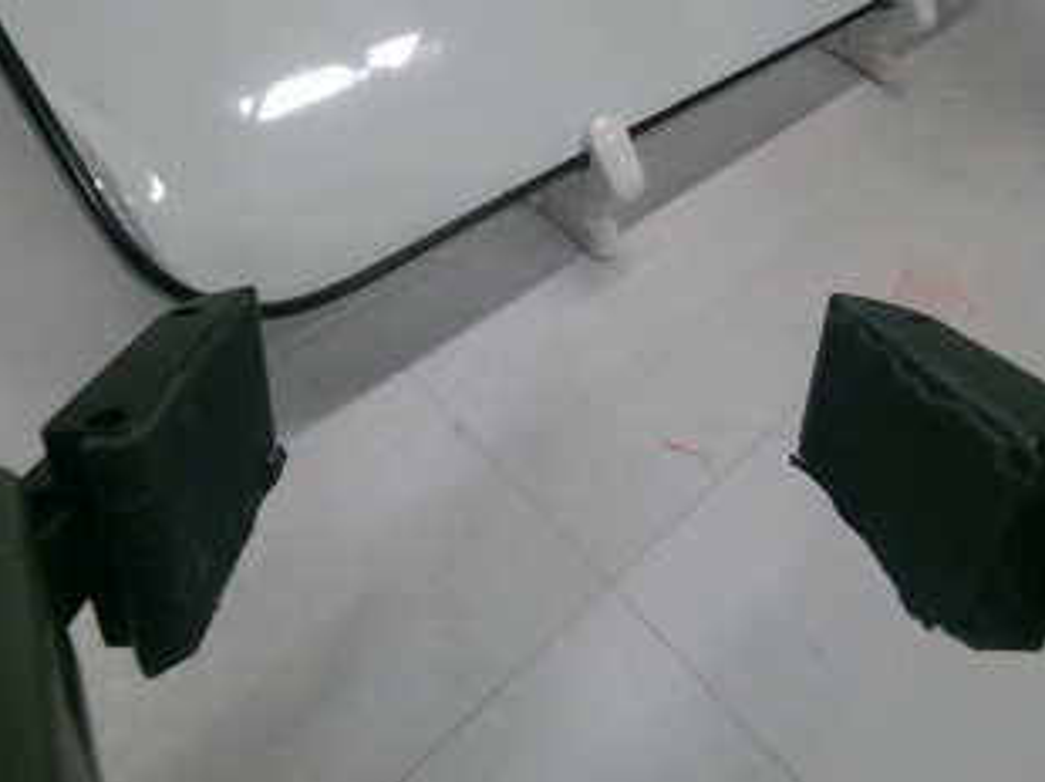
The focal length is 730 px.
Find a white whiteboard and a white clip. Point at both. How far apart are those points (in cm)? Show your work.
White whiteboard: pixel (294, 129), depth ≈ 14.9 cm
White clip: pixel (578, 200), depth ≈ 20.4 cm
Difference across the image ≈ 6.4 cm
Depth difference = 20.4 − 14.9 = 5.5 cm
Straight-line distance = √(difference across the image² + depth difference²) = √(6.4² + 5.5²) = 8.4 cm
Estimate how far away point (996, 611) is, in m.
0.078
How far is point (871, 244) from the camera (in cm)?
24.0
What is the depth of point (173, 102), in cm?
13.6
